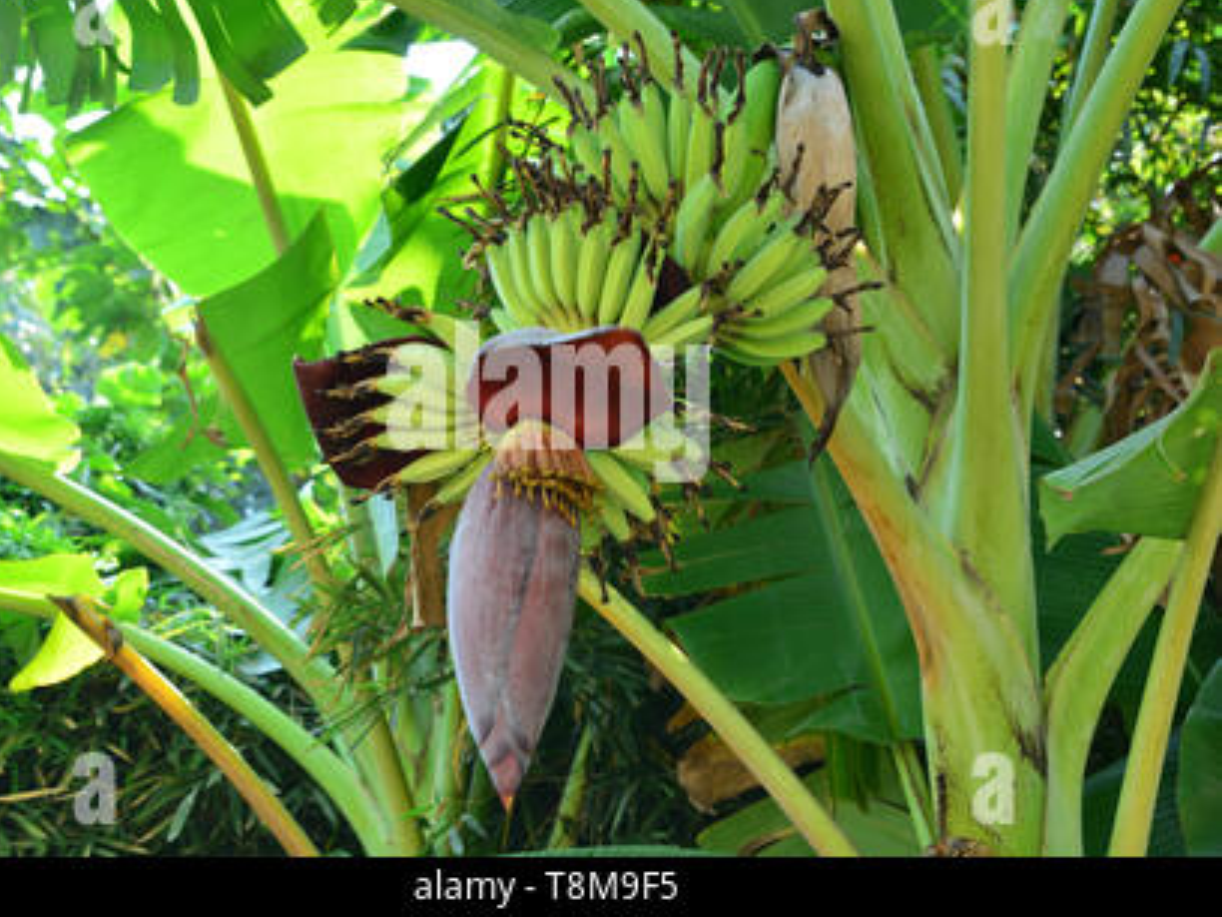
Of the unripe banana at (x=759, y=127) and the banana bract at (x=516, y=591), which sits deeper in the scene?
A: the unripe banana B: the banana bract
Answer:
A: the unripe banana
Width across the green banana at (x=696, y=223), please.
A: 0.03 m B: 0.06 m
Answer:
A: 0.03 m
how long the bunch of green banana at (x=471, y=448) is?
A: 0.51 m B: 0.19 m C: 0.26 m D: 0.37 m
Answer:
C: 0.26 m
Before I do anything, I need to know how wide the banana bract at (x=516, y=591) is.
A: 0.14 m B: 0.09 m C: 0.22 m
Answer:
B: 0.09 m
